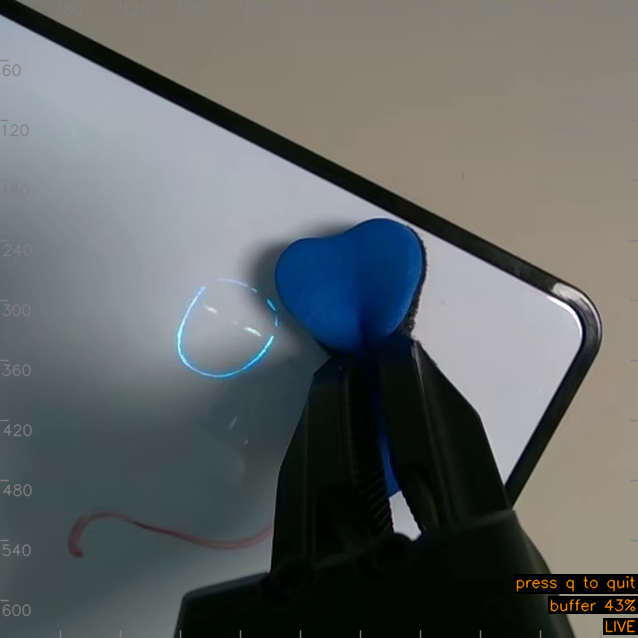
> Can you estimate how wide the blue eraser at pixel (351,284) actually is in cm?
Maybe 3.7cm.
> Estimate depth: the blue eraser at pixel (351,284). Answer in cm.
I'd say 13.4cm.
